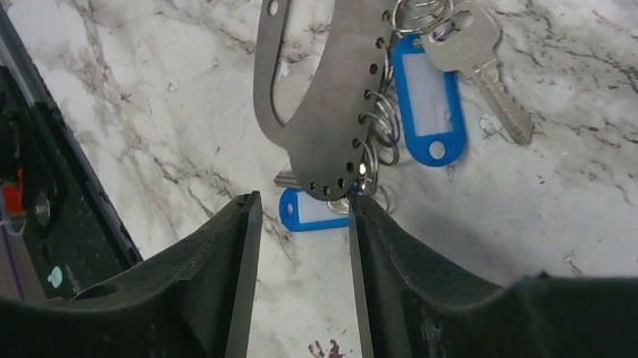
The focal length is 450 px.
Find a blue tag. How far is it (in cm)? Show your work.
Location: (431, 112)
Edges: (400, 104), (458, 95)
Size in the image = √((458 - 400)² + (104 - 95)²) = 59 px
Actual size ≈ 2.2 cm
Depth = focal length × actual size / size in the image = 450 × 2.2 / 59 = 16.8 cm
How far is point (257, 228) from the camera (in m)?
0.14
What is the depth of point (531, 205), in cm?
14.5
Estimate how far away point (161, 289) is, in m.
0.07
